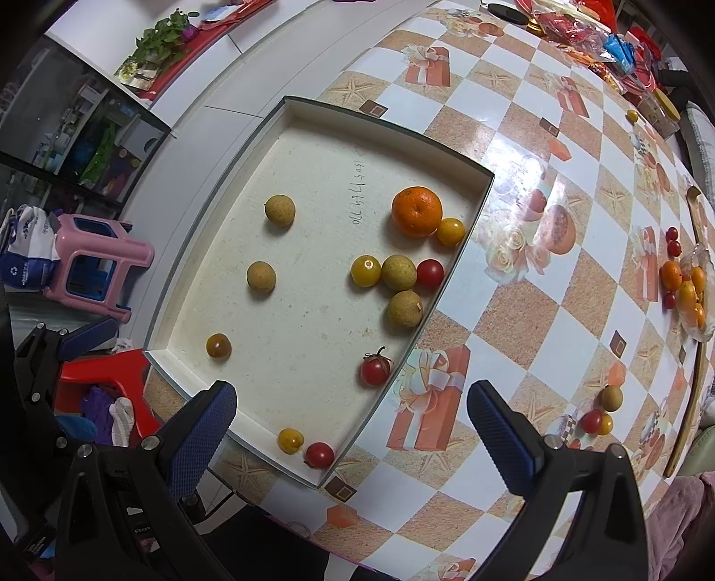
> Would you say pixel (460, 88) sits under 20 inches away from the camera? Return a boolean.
True
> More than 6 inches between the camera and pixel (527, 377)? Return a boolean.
True
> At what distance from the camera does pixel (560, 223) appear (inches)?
7.8
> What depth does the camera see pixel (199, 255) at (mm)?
236
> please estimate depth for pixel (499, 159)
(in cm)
21.2
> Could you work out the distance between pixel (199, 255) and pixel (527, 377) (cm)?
32.2
